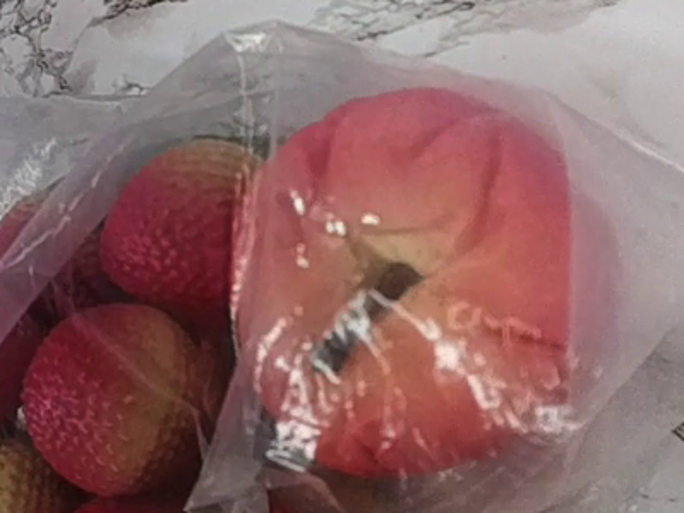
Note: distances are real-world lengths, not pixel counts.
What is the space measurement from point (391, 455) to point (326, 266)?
0.098 ft

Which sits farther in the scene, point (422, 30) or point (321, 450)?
point (422, 30)

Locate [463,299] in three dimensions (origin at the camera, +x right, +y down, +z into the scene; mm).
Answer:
(17, 6, 83)

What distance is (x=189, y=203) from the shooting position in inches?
4.57

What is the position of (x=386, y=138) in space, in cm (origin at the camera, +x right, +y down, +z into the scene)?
(0.7, -1.9, 9.3)

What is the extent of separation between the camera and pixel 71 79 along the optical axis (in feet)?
0.833

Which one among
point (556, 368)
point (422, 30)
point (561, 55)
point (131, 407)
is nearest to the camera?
point (556, 368)

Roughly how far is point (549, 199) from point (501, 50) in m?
0.079

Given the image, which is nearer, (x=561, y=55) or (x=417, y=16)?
(x=561, y=55)

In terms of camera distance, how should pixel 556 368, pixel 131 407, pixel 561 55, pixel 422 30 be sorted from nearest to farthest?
1. pixel 556 368
2. pixel 131 407
3. pixel 561 55
4. pixel 422 30

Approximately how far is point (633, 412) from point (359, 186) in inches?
2.93

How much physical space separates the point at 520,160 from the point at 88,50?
0.781ft

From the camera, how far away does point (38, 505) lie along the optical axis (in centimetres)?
9.7

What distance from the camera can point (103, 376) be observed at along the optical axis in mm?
102

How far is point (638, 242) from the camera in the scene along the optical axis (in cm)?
11.5

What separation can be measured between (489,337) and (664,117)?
81 millimetres

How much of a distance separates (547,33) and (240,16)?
113mm

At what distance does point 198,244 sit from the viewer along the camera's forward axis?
0.114m

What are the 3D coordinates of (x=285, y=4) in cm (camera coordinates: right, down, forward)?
(-1.8, -8.8, 19.4)

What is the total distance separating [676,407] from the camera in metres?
0.107

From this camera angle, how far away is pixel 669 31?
0.126m

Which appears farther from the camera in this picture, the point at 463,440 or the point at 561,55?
the point at 561,55

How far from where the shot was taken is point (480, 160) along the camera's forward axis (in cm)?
8.7
